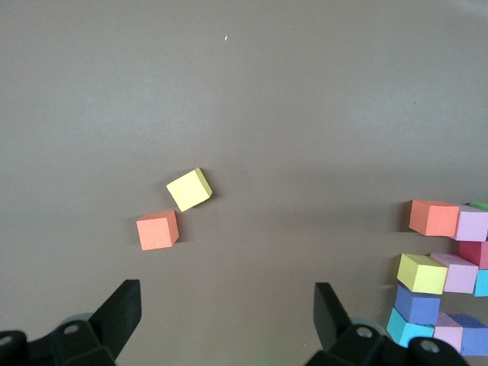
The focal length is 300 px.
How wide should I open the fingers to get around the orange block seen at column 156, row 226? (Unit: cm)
Just about 7.5cm.
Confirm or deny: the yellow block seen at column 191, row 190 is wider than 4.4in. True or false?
false
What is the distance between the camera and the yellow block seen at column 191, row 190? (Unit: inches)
22.0in.
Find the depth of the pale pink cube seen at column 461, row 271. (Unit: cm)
The camera is 59.1cm from the pale pink cube seen at column 461, row 271.
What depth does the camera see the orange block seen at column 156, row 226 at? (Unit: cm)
Maybe 56.7cm.
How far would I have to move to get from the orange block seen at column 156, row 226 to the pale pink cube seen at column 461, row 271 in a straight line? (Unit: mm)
Around 614mm.
